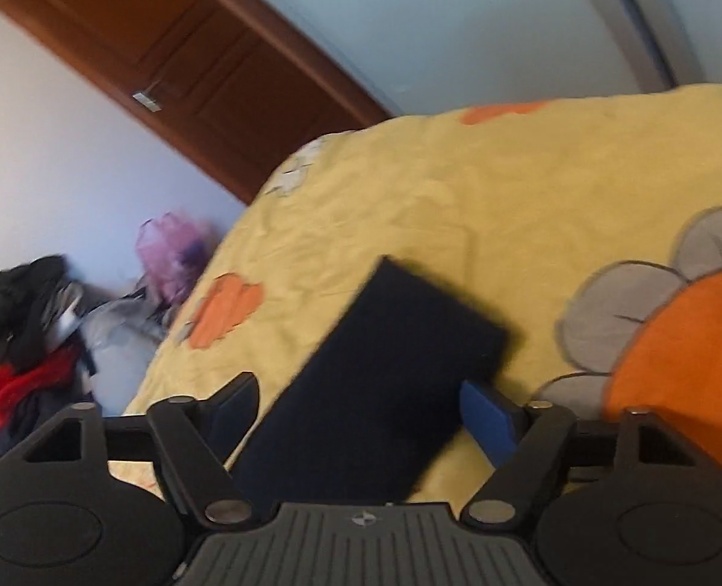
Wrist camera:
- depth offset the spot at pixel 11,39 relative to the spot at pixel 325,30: 0.49 m.
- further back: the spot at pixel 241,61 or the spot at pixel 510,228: The spot at pixel 241,61.
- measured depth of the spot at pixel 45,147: 1.65 m.
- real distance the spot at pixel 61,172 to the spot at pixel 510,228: 2.21 m.
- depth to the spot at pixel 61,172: 1.72 m.
